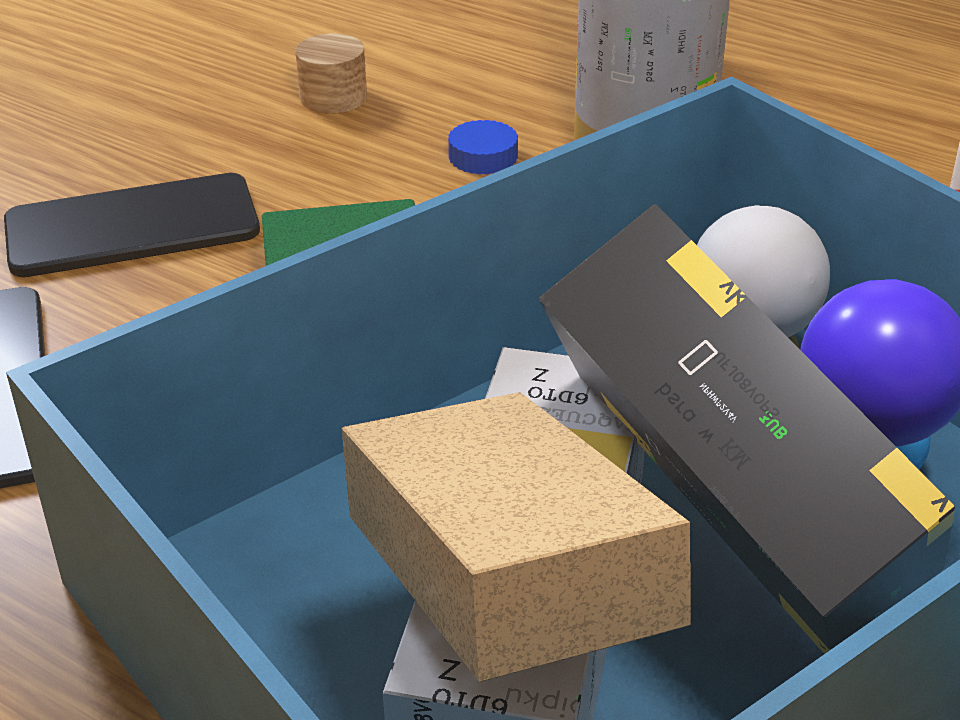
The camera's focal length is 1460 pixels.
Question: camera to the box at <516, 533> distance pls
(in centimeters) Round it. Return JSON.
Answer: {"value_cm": 46}

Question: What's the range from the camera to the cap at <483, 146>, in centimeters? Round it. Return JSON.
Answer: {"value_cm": 92}

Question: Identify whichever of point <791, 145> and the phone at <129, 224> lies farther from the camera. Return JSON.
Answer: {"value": "phone at <129, 224>"}

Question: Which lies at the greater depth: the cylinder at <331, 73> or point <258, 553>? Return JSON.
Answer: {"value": "cylinder at <331, 73>"}

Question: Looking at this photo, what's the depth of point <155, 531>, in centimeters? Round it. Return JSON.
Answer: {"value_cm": 50}

